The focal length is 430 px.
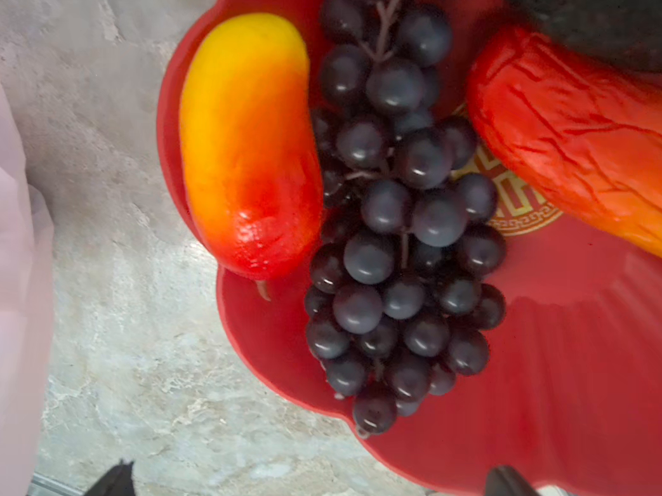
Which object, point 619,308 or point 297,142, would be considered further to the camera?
point 619,308

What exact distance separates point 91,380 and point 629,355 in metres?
0.328

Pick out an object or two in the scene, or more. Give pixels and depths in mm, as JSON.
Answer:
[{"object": "red plate", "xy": [658, 392], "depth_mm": 178}]

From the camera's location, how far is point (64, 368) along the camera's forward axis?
1.006ft

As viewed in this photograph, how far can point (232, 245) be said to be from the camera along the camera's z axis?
137 mm

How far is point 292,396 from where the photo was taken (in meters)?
0.191

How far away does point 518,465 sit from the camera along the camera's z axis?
186mm

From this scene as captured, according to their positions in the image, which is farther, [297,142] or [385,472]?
[385,472]

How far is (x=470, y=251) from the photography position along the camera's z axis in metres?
0.162

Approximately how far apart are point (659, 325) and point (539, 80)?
0.379 ft

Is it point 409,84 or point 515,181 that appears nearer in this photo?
point 409,84

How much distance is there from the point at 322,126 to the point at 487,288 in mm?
92

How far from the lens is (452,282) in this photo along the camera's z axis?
6.59 inches

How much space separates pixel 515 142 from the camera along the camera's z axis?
14.0cm

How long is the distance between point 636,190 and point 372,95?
8.4 cm

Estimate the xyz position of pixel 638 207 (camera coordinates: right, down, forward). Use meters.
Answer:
(0.092, -0.011, 0.133)

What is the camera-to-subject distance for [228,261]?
0.144 metres

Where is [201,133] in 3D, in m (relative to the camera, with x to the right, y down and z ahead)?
(-0.038, -0.031, 0.123)
